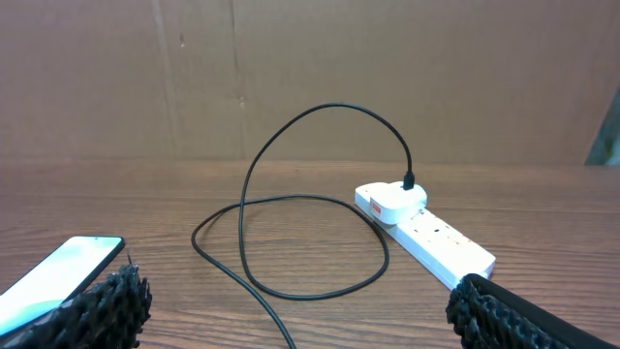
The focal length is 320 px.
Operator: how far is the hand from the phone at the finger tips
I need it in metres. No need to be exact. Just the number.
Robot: 0.38
